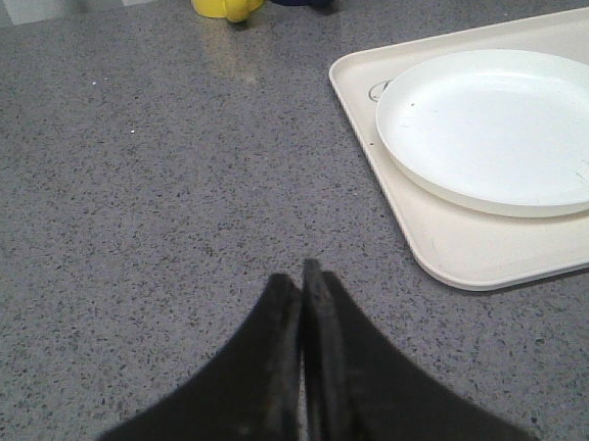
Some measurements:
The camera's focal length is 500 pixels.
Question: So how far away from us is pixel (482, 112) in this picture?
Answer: It's about 38.3 cm away.

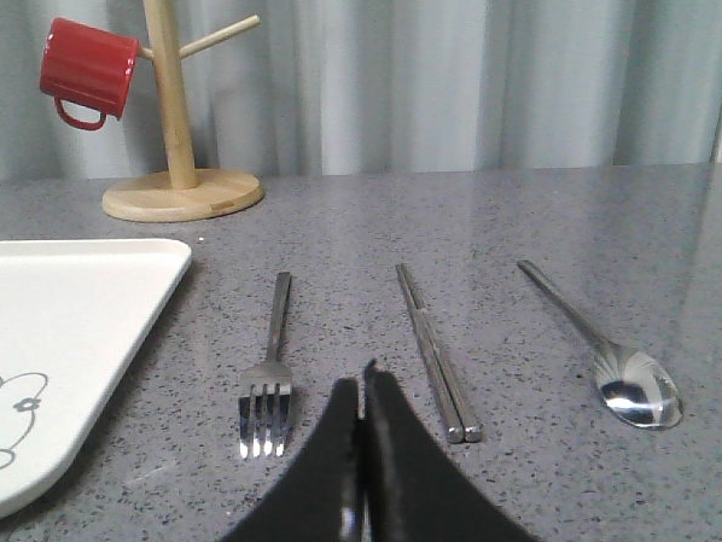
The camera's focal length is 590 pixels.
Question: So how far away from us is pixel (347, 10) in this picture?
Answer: It's about 59.5 cm away.

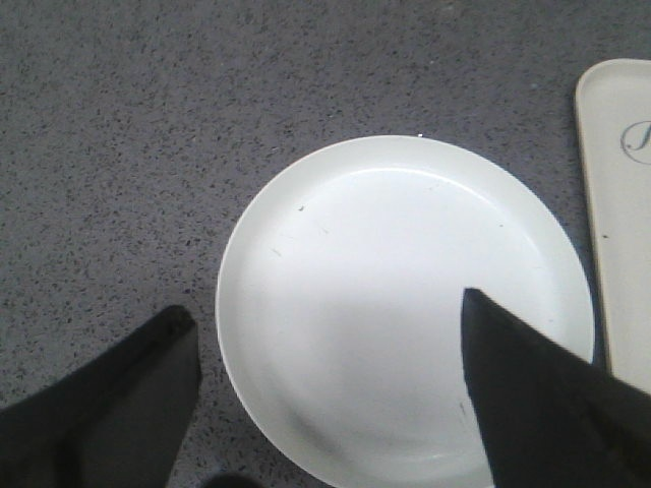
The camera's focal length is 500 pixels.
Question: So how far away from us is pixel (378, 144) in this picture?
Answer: It's about 29.2 cm away.

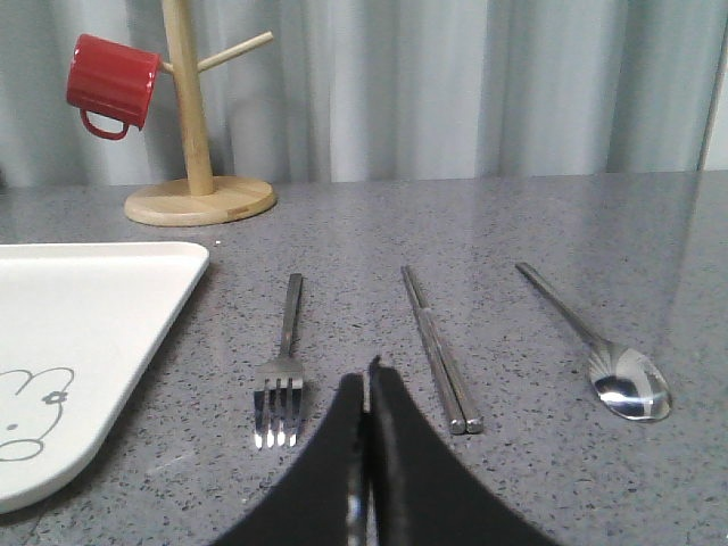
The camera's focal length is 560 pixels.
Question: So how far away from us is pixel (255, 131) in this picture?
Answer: It's about 64.9 cm away.

